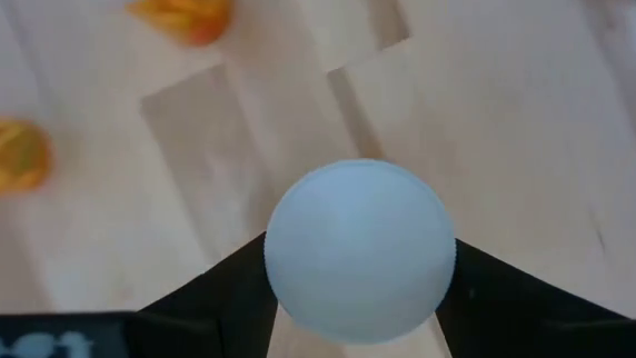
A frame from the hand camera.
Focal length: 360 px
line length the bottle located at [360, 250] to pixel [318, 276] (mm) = 12
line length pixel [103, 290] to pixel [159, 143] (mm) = 83
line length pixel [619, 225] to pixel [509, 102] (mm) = 78
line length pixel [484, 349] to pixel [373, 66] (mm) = 132
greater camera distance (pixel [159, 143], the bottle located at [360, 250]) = pixel [159, 143]
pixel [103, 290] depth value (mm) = 187
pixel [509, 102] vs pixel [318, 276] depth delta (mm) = 79
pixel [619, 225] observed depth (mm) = 166
